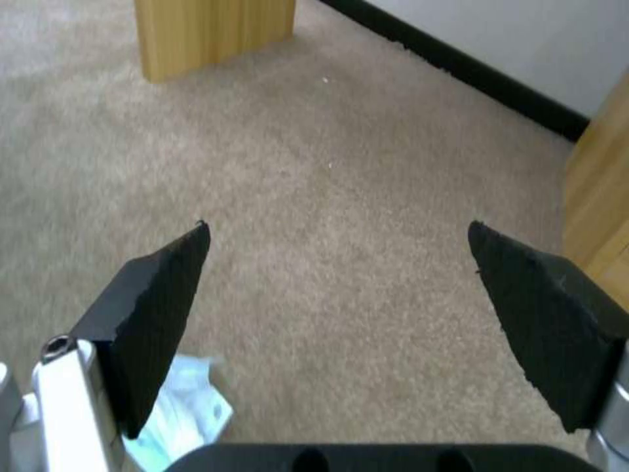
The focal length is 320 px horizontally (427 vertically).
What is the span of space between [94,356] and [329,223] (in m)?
0.359

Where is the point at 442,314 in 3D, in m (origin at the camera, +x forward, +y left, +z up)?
(0.368, -0.147, -0.070)

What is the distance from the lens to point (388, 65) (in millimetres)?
802

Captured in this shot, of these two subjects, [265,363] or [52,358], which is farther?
[265,363]

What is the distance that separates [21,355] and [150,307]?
0.265 m

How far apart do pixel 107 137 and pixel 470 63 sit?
0.830 metres

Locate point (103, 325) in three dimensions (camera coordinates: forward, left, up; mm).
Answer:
(71, 48, -15)

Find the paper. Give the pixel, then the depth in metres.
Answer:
[187, 413], 0.221 metres

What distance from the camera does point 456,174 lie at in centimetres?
56.4

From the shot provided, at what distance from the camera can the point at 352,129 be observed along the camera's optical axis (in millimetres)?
577

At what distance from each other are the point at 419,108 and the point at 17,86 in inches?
27.30

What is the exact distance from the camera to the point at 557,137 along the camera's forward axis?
773 mm

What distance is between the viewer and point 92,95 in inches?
18.45

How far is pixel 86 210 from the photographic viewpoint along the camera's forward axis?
1.138ft

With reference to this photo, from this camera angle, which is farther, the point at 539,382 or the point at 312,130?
the point at 312,130

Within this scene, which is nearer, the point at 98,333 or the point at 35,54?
the point at 98,333

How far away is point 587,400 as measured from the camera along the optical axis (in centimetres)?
7.3

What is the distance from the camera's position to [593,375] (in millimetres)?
71
